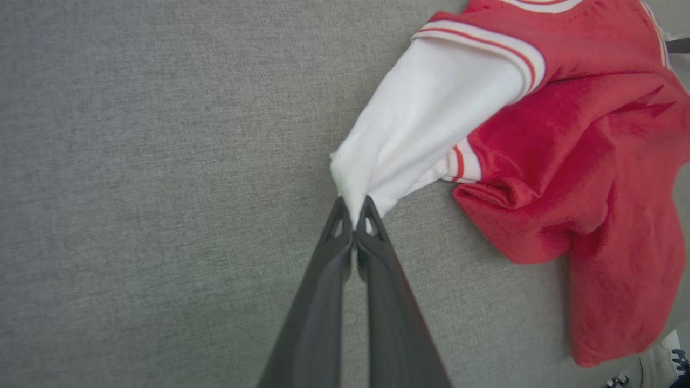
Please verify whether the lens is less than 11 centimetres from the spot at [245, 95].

No.

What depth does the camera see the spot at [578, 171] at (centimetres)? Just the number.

13.1

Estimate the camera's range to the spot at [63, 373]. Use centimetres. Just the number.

10.1

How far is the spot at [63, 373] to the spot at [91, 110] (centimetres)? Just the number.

11.5

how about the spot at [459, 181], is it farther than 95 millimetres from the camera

Yes.

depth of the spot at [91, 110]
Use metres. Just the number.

0.116

